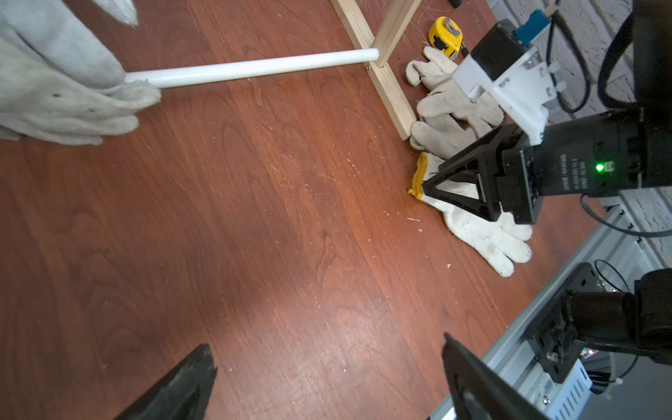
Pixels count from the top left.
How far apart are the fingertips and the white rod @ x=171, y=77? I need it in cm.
25.7 cm
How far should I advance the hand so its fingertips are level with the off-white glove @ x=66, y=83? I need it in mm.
104 mm
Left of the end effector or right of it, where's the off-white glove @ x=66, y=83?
left
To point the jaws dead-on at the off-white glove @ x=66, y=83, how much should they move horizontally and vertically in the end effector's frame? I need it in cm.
left 16.4 cm, up 9.1 cm
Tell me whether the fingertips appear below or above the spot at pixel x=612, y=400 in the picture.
above
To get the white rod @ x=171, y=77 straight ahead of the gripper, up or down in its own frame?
up
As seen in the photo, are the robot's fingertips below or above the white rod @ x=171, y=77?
below
